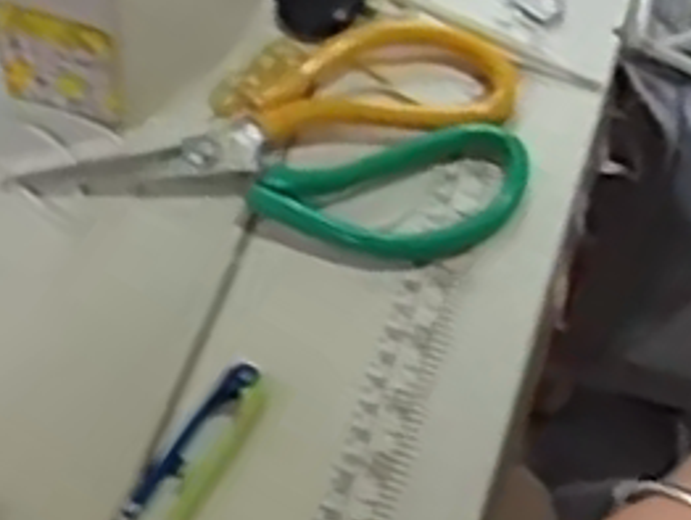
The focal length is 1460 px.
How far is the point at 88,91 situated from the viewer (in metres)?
0.56

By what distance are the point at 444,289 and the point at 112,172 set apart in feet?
0.45

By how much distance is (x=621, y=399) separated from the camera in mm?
1188

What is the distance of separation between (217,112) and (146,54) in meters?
0.04

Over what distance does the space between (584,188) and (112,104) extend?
0.611ft

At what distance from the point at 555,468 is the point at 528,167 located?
0.70m

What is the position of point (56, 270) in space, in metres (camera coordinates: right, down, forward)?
(-0.105, 0.004, 0.541)

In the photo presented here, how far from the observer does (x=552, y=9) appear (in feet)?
1.93

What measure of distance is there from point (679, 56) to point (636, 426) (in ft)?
2.16

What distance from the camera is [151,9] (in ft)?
1.81

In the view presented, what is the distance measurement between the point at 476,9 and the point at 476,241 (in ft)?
0.37

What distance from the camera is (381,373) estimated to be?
51.4 cm

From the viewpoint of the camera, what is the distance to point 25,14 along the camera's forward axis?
53.1 cm

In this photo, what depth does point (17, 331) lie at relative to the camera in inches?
20.78

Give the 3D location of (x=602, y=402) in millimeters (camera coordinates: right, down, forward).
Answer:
(208, 115, 1187)

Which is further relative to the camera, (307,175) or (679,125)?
(679,125)

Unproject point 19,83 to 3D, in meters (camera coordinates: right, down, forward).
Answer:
(-0.126, -0.068, 0.568)

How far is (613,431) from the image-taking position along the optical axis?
1.20 meters

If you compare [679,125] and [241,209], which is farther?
[679,125]

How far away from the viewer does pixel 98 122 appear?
0.57 m
